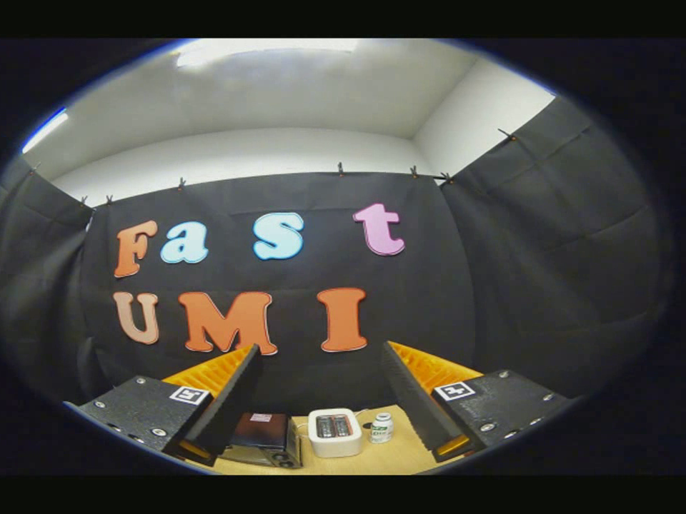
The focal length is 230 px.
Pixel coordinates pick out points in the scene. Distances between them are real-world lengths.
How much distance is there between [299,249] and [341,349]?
0.426 metres

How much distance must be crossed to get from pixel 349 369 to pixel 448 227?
797mm

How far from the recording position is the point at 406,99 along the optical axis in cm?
152.8

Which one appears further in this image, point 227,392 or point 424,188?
point 424,188

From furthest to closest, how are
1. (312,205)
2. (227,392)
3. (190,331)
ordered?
1. (312,205)
2. (190,331)
3. (227,392)

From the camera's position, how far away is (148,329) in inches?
24.31

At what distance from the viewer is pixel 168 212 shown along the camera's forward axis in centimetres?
78.9

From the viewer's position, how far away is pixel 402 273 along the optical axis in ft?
2.834

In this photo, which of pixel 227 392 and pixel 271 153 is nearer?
pixel 227 392

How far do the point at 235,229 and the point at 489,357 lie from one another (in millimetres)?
1190

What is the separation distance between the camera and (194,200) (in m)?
0.827

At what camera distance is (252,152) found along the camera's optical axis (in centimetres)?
158.3

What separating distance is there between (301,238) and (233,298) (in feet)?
1.137

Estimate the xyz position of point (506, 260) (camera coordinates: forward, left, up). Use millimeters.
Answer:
(782, -665, -6)

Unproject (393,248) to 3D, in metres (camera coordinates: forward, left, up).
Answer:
(0.893, -0.196, 0.037)

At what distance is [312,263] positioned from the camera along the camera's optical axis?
0.812 meters

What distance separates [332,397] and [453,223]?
0.970 metres

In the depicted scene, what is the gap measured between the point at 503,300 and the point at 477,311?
5.38 inches

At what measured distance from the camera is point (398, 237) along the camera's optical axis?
91.4 cm

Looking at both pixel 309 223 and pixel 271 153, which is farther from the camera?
pixel 271 153

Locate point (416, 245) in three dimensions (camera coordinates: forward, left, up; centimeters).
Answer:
(92.0, -30.1, 5.6)

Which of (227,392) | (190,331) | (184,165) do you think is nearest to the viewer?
(227,392)

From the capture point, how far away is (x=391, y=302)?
816mm
